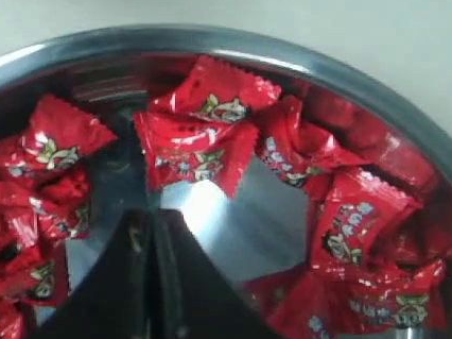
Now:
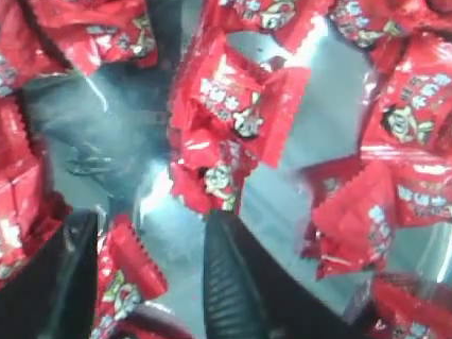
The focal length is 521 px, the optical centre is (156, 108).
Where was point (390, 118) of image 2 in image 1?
[329, 242]
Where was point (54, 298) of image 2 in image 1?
on the gripper
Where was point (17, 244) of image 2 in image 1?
out of view
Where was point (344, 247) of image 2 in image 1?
out of view
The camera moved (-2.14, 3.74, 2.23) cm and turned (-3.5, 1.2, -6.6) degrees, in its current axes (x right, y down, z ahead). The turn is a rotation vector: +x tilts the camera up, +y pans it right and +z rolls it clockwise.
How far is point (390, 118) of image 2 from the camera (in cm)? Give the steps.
Match in image 1: (329, 242)
Lens distortion: small
Without the rotation = (329, 242) rotated by (3.5, -1.2, 6.6) degrees = (300, 226)
Parallax in y = 226 − 118 = 108 px
Pixels from centre = 226 − 108 = 118 px
Depth = (focal length × move down − pixels from centre × move ahead) ÷ parallax = (521 × 3.74 − 118 × 2.23) ÷ 108 = (1948.54 − 263.14) ÷ 108 = 1685.4 ÷ 108 = 15.6 cm
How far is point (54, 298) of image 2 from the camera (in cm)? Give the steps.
Match in image 1: it moves with the camera, so can't triangulate
Depth by eye ≈ 7.9 cm
